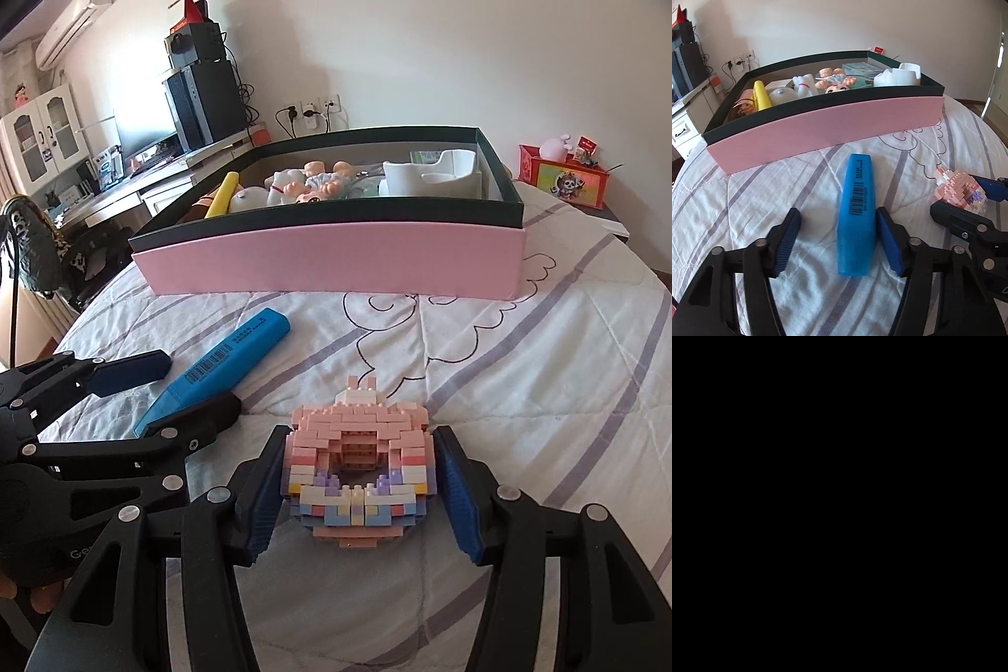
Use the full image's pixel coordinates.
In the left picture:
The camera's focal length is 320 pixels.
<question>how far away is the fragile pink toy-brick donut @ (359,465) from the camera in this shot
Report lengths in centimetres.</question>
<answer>Around 10.7 cm.</answer>
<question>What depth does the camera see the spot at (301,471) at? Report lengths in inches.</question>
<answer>Around 3.7 in.</answer>
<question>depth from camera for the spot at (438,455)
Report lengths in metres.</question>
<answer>Around 0.096 m.</answer>
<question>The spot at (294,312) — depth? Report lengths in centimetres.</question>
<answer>Around 18.7 cm.</answer>
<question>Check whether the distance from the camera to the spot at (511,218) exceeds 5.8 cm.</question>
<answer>Yes.</answer>
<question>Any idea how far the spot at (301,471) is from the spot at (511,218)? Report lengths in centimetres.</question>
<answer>Around 14.2 cm.</answer>
